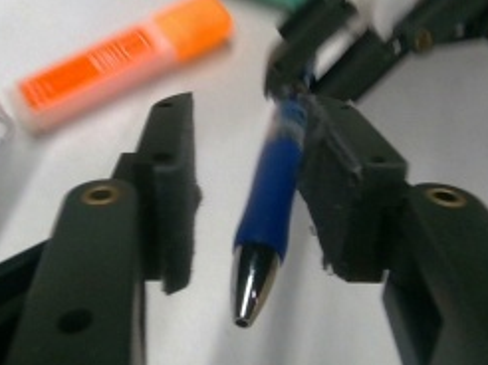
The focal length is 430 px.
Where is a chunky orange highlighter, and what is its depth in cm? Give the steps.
Position in the image: (123, 58)
Edge pixels: (20, 114), (228, 10)
Span in the image = √((228 - 20)² + (114 - 10)²) = 233 px
Real span ≈ 11.3 cm
Distance = focal length × real span / span in the image = 430 × 11.3 / 233 = 20.9 cm
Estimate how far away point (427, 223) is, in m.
0.071
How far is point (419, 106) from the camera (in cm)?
22.6
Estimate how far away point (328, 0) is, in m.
0.134
